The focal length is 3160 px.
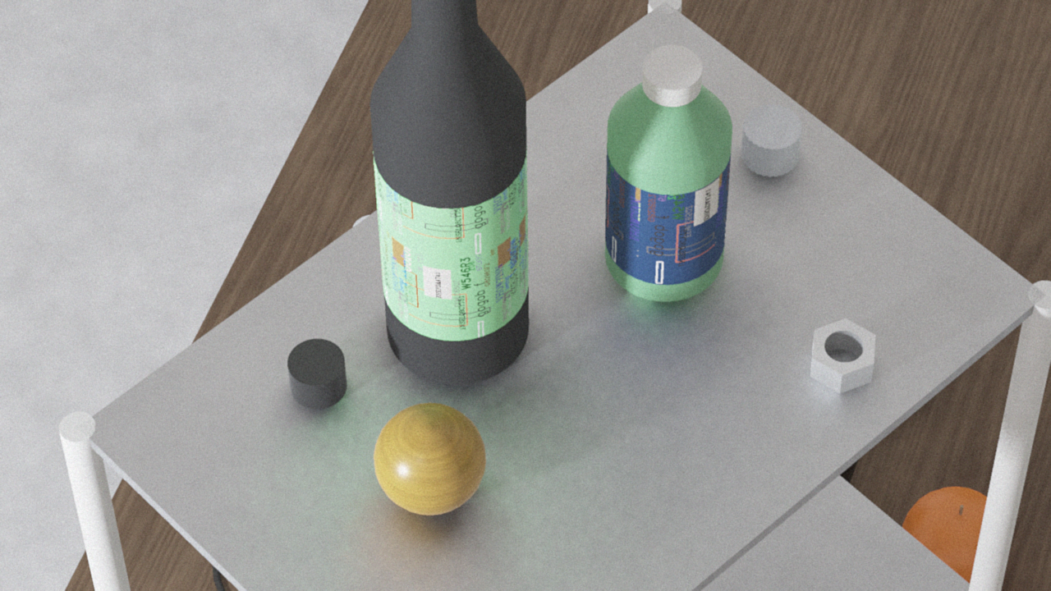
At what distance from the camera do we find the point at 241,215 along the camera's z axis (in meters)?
3.347

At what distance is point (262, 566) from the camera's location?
159.9cm

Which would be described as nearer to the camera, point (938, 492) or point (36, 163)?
point (938, 492)

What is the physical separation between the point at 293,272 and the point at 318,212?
0.828 metres

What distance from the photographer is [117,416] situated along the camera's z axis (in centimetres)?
165.5

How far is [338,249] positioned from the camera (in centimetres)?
171.9

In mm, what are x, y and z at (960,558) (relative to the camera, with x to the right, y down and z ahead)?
(311, 188, 2265)

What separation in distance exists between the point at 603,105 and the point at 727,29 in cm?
88.6

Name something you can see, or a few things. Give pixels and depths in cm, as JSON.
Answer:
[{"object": "ball", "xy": [429, 459], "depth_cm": 157.5}, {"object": "nut", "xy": [846, 341], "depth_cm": 167.0}]

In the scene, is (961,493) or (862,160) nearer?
(862,160)

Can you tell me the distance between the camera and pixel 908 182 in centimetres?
254.8

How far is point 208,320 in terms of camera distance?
247.2 cm

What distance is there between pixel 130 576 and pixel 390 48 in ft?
1.786

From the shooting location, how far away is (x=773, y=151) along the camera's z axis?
1.729 m

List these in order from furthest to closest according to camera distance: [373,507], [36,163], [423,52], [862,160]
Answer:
[36,163] → [862,160] → [373,507] → [423,52]

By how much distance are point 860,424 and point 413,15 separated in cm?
34.6

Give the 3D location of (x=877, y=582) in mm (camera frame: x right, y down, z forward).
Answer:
(217, 177, 1953)

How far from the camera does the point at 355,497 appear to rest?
1.623 meters
